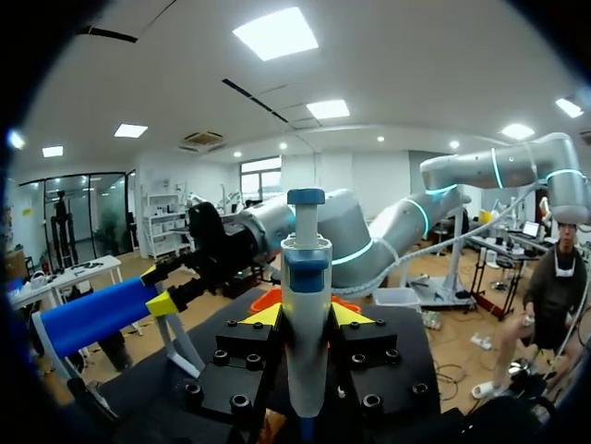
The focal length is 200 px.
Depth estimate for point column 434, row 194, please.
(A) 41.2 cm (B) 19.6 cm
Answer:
A
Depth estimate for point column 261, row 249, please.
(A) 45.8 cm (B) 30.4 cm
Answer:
B
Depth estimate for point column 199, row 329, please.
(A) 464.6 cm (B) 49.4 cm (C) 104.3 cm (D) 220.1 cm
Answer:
B
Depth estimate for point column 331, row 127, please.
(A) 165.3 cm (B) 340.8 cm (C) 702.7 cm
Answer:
B
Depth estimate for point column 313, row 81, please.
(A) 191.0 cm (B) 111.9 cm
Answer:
A
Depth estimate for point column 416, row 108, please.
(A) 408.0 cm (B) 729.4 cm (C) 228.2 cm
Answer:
C
